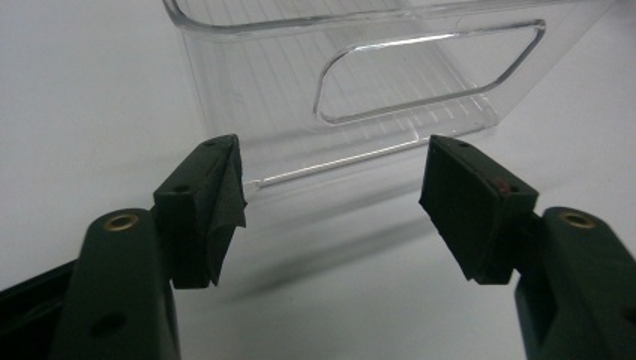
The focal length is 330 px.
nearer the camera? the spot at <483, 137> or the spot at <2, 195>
The spot at <2, 195>.
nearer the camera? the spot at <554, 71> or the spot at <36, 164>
The spot at <36, 164>.
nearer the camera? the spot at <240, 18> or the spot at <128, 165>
The spot at <128, 165>.
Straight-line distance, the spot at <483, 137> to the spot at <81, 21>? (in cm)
22.7 centimeters.
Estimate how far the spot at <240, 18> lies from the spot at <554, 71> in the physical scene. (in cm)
20.7 centimeters.
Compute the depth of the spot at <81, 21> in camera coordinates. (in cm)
17.5 centimeters.
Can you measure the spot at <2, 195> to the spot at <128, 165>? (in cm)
4.5 centimeters.
